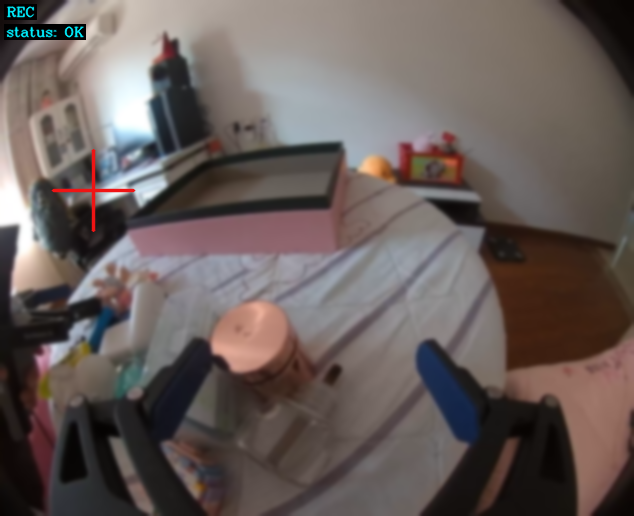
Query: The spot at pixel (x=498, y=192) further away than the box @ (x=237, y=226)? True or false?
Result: True
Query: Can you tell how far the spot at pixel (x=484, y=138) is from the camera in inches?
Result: 40.2 in
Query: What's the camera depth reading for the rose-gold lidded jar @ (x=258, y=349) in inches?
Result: 4.1 in
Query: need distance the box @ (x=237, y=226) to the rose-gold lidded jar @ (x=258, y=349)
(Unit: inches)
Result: 6.4 in
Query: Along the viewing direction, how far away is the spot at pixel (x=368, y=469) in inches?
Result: 3.7 in
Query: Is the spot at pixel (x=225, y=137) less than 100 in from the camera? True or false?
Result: True
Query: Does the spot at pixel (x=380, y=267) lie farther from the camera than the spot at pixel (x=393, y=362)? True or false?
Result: True
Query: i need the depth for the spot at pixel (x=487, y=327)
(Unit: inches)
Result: 5.7 in
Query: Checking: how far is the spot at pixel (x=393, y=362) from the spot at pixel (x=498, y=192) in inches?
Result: 66.7 in
